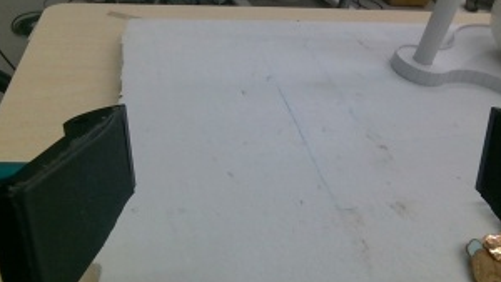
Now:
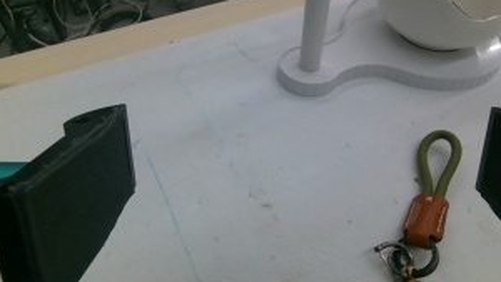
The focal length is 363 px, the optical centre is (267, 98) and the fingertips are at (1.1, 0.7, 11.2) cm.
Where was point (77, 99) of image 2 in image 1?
[221, 38]
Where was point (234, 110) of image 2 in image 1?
[353, 77]
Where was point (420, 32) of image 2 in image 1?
out of view
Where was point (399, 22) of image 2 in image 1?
out of view
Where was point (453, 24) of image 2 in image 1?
out of view
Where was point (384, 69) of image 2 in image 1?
[492, 79]
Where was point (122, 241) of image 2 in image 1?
[258, 137]
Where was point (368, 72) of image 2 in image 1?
[475, 78]
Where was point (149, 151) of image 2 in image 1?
[280, 85]
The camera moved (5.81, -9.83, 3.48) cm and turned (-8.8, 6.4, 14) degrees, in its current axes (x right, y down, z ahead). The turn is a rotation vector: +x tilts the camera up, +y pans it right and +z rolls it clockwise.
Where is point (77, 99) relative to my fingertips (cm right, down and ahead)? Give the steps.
In image 1: (221, 38)
Lens distortion: small
Corrected for the turn = (221, 38) rotated by (8.8, -6.4, -14) degrees = (156, -4)
Disparity in y = -4 − 99 = -103 px
Pixels from centre = -4 − 98 = -102 px
Depth = (focal length × move down − pixels from centre × move ahead) / disparity = (363 × (-9.83) − (-102) × 3.48) / (-103) = (-3568.29 − (-354.96)) / (-103) = -3213.33 / (-103) = 31.2 cm
Right of the camera = (x − centre x) × depth / focal length = (77 − 267) × 31.2 / 363 = -16.3 cm
Down from the camera = (y − centre y) × depth / focal length = (99 − 98) × 31.2 / 363 = 0.1 cm
From the fingertips = (right, down, depth) − fingertips = (-16.3, 0.1, 31.2) − (1.1, 0.7, 11.2) = (-17.4, -0.6, 20.0) cm
Would closing now pinch that exact spot? no
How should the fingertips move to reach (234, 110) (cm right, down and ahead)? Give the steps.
In image 1: (353, 77)
Lens distortion: small
Corrected for the turn = (353, 77) rotated by (8.8, -6.4, -14) degrees = (299, 6)
Disparity in y = 6 − 110 = -104 px
Pixels from centre = 6 − 98 = -92 px
Depth = (focal length × move down − pixels from centre × move ahead) / disparity = (363 × (-9.83) − (-92) × 3.48) / (-104) = (-3568.29 − (-320.16)) / (-104) = -3248.13 / (-104) = 31.2 cm
Right of the camera = (x − centre x) × depth / focal length = (234 − 267) × 31.2 / 363 = -2.8 cm
Down from the camera = (y − centre y) × depth / focal length = (110 − 98) × 31.2 / 363 = 1.0 cm
From the fingertips = (right, down, depth) − fingertips = (-2.8, 1.0, 31.2) − (1.1, 0.7, 11.2) = (-3.9, 0.3, 20.0) cm
Would closing now pinch that exact spot? no
